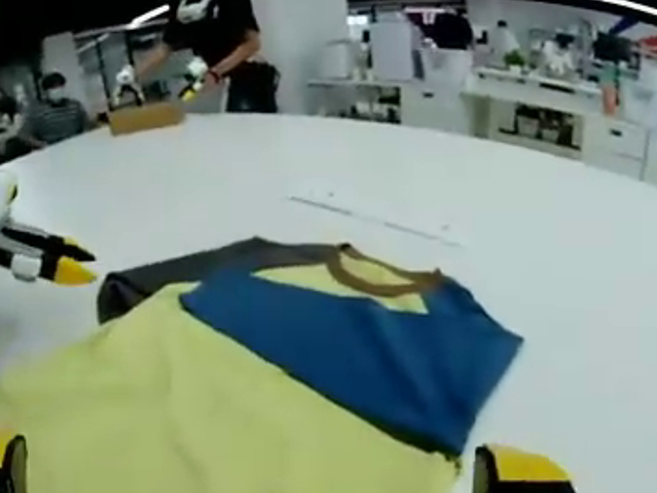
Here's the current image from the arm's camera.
(1) Please report the distance between the lens and the spot at (548,139).
Solution: About 395.5 cm.
(2) What is the distance between the camera and the spot at (548,408)?
Solution: About 25.5 cm.
(3) the blue sleeve near (353,336) vs the grey sleeve near (167,278), which is further away
Solution: The grey sleeve.
(4) how far away is the blue sleeve near (353,336) from the grey sleeve near (167,278)
Solution: About 22.9 cm.
